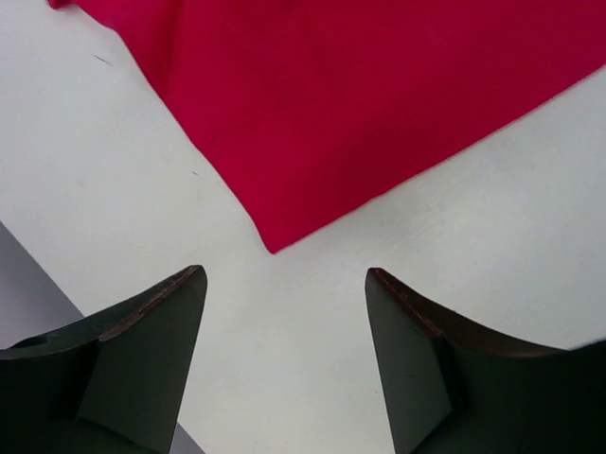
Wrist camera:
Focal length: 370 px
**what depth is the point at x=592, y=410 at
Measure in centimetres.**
It's about 4.2cm away.

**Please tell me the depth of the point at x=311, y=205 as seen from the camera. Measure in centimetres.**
Estimated at 29.5cm.

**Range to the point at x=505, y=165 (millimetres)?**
Maybe 263mm.

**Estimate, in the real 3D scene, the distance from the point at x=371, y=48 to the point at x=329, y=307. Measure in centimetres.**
About 20.4cm apart.

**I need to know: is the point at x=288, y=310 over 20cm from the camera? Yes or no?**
Yes.

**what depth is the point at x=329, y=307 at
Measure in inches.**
It's about 12.5in away.

